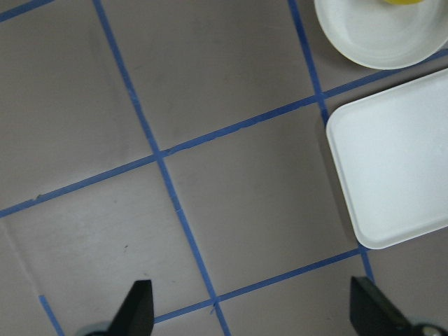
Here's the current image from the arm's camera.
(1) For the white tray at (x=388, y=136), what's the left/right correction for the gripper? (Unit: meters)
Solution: 0.219 meters right
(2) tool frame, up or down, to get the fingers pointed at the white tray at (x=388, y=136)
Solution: up
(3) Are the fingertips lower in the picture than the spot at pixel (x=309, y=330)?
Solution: no
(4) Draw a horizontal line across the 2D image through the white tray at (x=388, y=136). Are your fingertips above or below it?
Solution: below
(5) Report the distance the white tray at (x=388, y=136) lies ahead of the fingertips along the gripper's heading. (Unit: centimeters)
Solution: 31.3 centimeters
